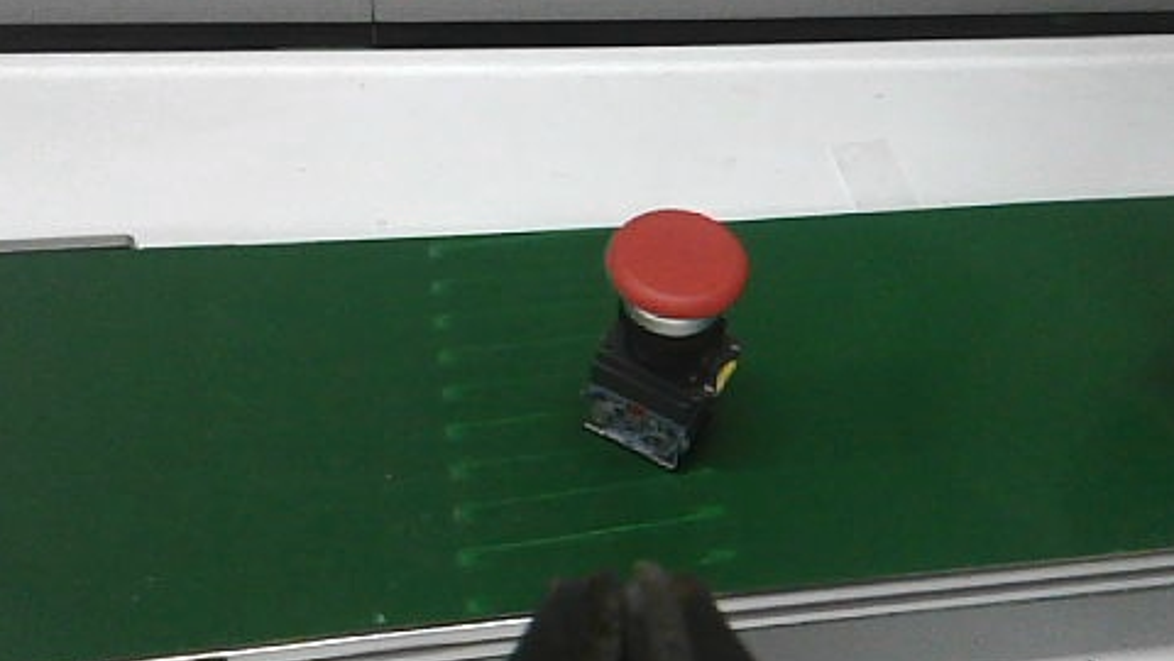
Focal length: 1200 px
Test: the red button width greater than 2 cm?

yes

depth of the red button

The red button is at a depth of 31.4 cm.

